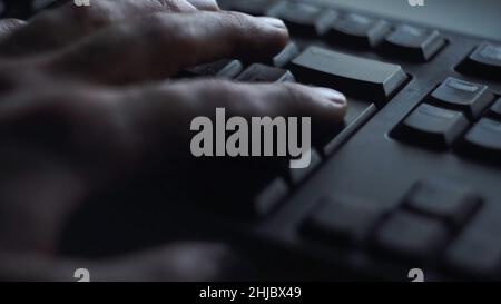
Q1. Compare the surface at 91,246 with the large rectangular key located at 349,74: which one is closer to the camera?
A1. the surface at 91,246

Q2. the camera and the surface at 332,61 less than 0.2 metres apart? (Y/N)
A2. N

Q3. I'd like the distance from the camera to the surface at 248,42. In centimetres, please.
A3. ~35 centimetres

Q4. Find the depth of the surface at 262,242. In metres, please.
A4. ~0.29 metres

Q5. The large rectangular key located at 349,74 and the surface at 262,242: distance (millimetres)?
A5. ~79 millimetres

